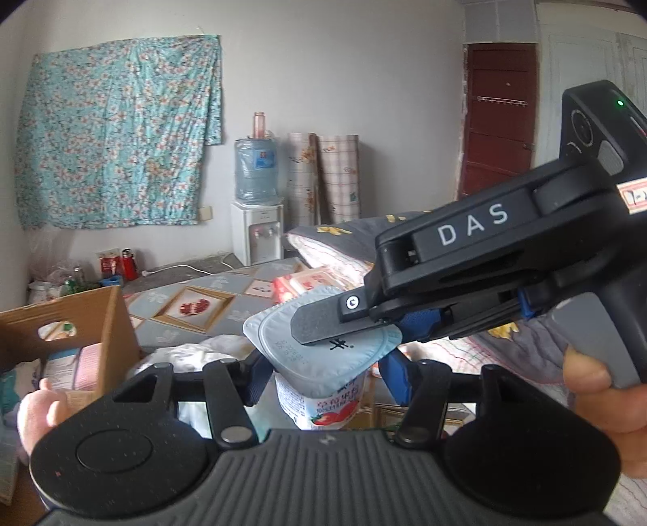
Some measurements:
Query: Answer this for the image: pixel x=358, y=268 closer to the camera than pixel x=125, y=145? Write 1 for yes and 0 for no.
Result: 1
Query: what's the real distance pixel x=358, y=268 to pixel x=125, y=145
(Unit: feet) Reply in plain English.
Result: The 3D distance between pixel x=358, y=268 and pixel x=125, y=145 comes to 5 ft.
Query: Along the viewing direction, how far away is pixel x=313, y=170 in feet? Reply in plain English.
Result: The distance from the camera to pixel x=313, y=170 is 6 ft.
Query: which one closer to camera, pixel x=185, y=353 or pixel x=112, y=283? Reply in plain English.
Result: Of pixel x=185, y=353 and pixel x=112, y=283, the camera is closer to pixel x=185, y=353.
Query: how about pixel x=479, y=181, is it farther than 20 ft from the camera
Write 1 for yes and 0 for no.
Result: 0
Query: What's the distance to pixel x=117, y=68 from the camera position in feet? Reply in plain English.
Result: In this image, the depth of pixel x=117, y=68 is roughly 4 ft.
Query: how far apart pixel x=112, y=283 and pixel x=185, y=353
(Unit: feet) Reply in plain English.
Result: The distance from pixel x=112, y=283 to pixel x=185, y=353 is 5 ft.
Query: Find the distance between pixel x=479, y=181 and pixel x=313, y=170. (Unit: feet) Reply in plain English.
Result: The distance from pixel x=479, y=181 to pixel x=313, y=170 is 6 ft.
